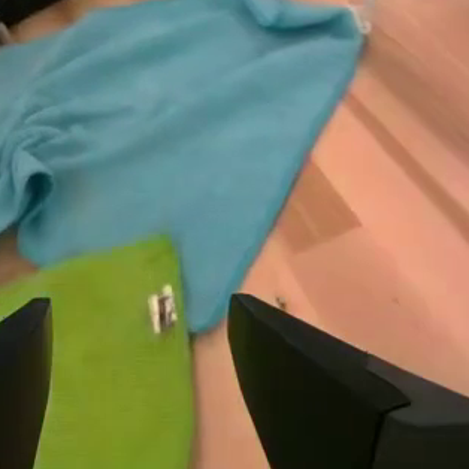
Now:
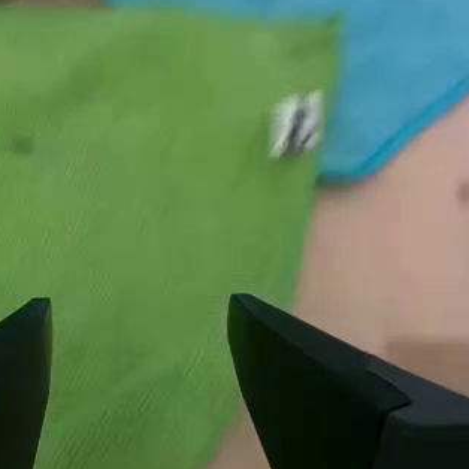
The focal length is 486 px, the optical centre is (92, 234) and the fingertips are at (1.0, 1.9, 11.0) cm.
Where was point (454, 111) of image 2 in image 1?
[261, 251]
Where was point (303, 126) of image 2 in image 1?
[166, 309]
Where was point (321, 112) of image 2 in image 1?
[176, 294]
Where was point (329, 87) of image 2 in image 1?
[177, 275]
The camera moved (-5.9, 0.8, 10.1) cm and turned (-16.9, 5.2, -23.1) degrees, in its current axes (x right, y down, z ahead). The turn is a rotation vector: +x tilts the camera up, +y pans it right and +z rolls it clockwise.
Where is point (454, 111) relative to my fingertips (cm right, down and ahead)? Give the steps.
Same point in image 1: (261, 251)
Lens distortion: small
Without the rotation = (261, 251) rotated by (16.9, -5.2, 23.1) degrees = (224, 167)
Shift in x = 224 − 454 = -230 px
Pixels from centre = 224 − 92 = 132 px
Depth = (focal length × move right − pixels from centre × move ahead) ÷ shift = (486 × (-5.9) − 132 × 10.1) ÷ (-230) = (-2867.4 − 1333.2) ÷ (-230) = -4200.6 ÷ (-230) = 18.3 cm
Right of the camera ≈ 13.9 cm
Down from the camera ≈ -4.7 cm
From the fingertips = (right, down, depth) − fingertips = (13.9, -4.7, 18.3) − (1.0, 1.9, 11.0) = (12.9, -6.6, 7.3) cm
Between the fingers? no
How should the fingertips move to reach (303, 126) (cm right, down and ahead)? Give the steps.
Same point in image 1: (166, 309)
Lens distortion: small
Without the rotation = (166, 309) rotated by (16.9, -5.2, 23.1) degrees = (116, 182)
Shift in x = 116 − 303 = -187 px
Pixels from centre = 116 − 92 = 24 px
Depth = (focal length × move right − pixels from centre × move ahead) ÷ shift = (486 × (-5.9) − 24 × 10.1) ÷ (-187) = (-2867.4 − 242.4) ÷ (-187) = -3109.8 ÷ (-187) = 16.6 cm
Right of the camera = (x − centre x) × depth ÷ focal length = (303 − 92) × 16.6 ÷ 486 = 7.2 cm
Down from the camera = (y − centre y) × depth ÷ focal length = (126 − 234) × 16.6 ÷ 486 = -3.7 cm
From the fingertips = (right, down, depth) − fingertips = (7.2, -3.7, 16.6) − (1.0, 1.9, 11.0) = (6.2, -5.6, 5.6) cm
Between the fingers? no
